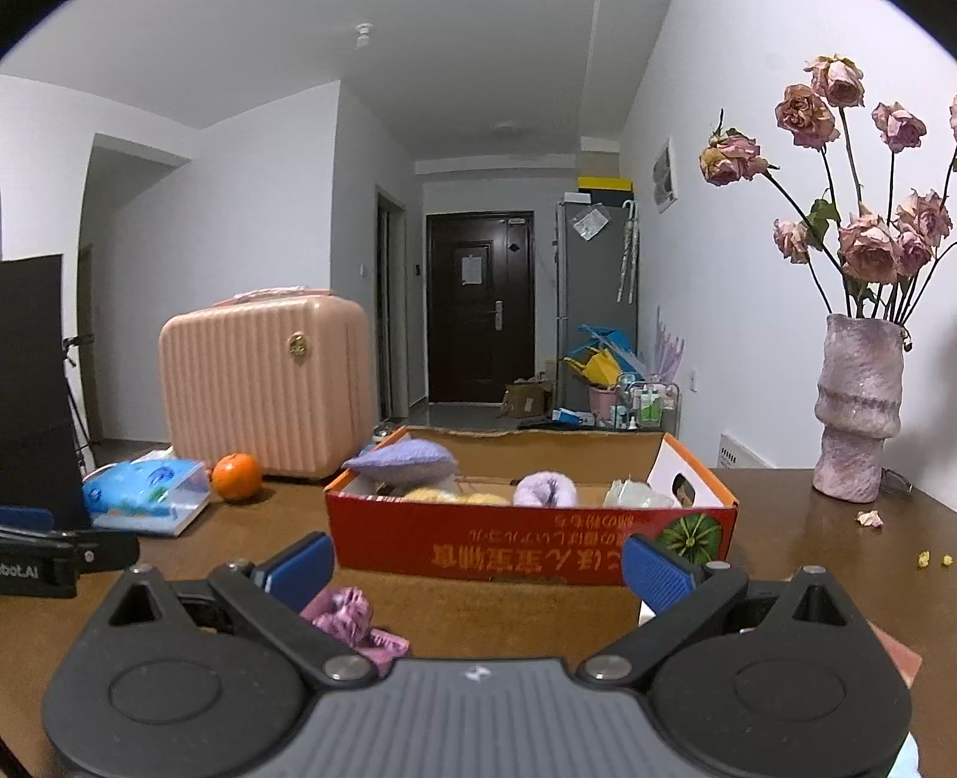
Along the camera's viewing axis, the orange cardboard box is 14 in out.
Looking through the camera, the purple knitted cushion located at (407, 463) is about 15 in away.
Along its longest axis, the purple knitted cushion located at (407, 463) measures 3 in.
